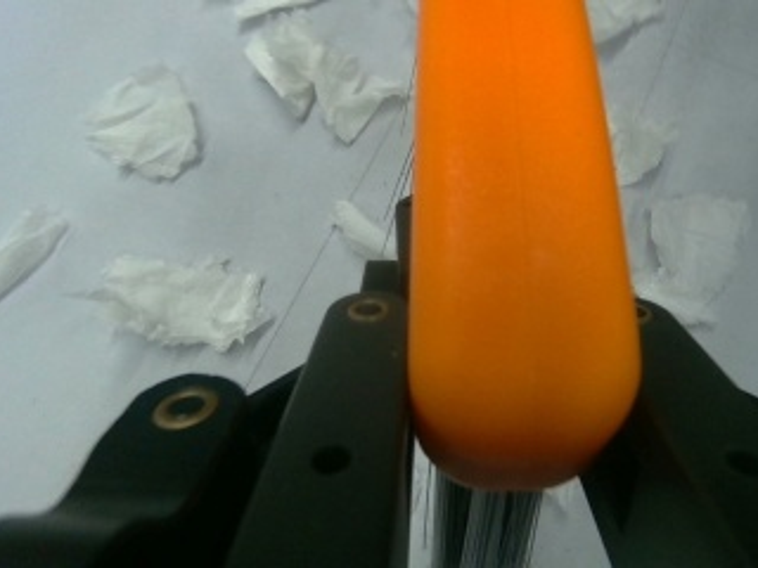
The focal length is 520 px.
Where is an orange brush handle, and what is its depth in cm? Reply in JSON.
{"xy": [524, 363], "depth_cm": 6.2}
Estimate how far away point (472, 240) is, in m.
0.067
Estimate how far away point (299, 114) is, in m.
0.210
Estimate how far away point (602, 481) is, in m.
0.076
